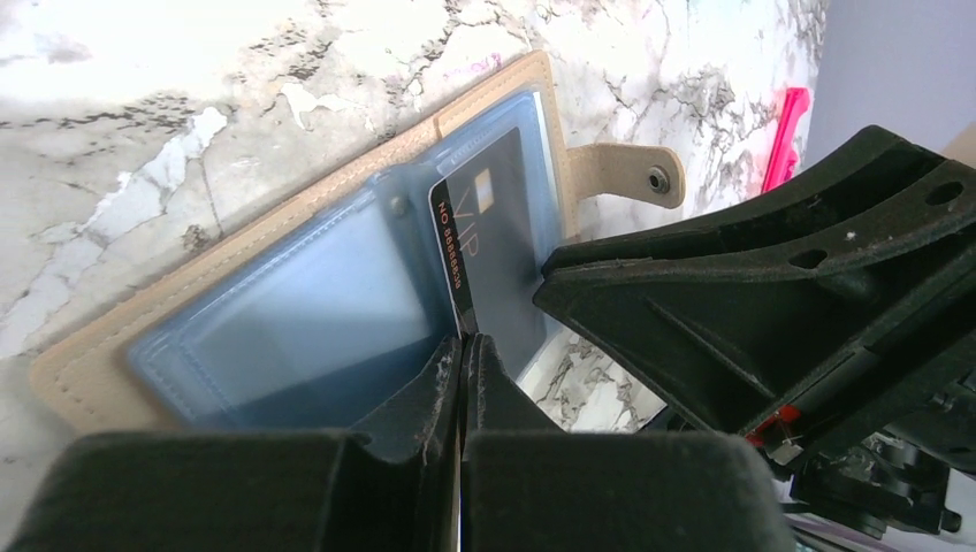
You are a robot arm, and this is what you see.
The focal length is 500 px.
### Moving forward 0.02 m along where it's aimed, does the hand stay short of the silvery grey credit card?
yes

### left or right to line up w/ the card holder at (x=86, y=384)?
left

### If the jaws kept going straight ahead, would they pass within 0.015 m of the silvery grey credit card?
no

